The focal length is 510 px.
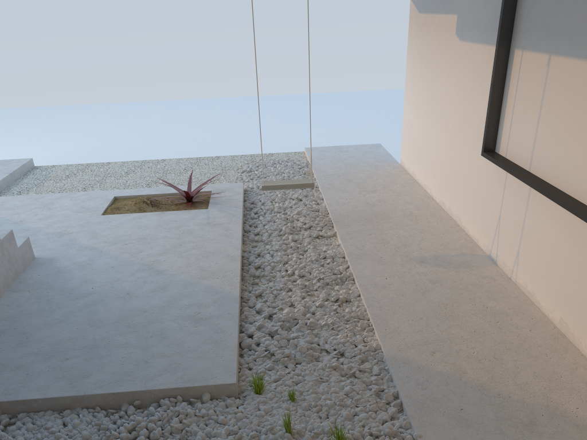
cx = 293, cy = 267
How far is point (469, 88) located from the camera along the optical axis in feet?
13.3

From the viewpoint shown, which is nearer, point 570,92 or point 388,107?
point 570,92

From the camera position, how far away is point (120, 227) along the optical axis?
453cm

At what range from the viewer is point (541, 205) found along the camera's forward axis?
3.12 m

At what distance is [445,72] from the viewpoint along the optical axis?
179 inches

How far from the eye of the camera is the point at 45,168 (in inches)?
268

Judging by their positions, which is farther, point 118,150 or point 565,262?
point 118,150

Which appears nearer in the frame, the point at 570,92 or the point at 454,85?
the point at 570,92

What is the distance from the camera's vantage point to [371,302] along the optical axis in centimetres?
337

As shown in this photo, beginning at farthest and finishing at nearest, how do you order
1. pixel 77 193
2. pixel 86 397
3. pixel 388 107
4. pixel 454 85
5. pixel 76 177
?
pixel 388 107 → pixel 76 177 → pixel 77 193 → pixel 454 85 → pixel 86 397

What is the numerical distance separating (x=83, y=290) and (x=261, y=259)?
4.46ft

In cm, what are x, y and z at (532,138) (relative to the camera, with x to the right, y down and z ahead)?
(148, -80, 314)

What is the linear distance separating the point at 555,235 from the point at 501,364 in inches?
34.1

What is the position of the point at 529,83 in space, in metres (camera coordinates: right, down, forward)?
(1.46, -1.14, 3.13)

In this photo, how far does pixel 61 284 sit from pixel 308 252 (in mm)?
1865

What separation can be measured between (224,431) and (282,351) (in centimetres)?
65

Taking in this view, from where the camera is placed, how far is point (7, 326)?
3.15m

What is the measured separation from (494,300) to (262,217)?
7.67ft

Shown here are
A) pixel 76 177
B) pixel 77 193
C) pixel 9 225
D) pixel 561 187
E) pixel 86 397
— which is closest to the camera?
pixel 86 397

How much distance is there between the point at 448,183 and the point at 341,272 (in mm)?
1551

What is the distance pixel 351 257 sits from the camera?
3.97 meters

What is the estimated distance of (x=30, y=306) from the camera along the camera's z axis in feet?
11.0

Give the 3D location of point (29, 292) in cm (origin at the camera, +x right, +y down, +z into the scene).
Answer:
(-184, 17, 353)
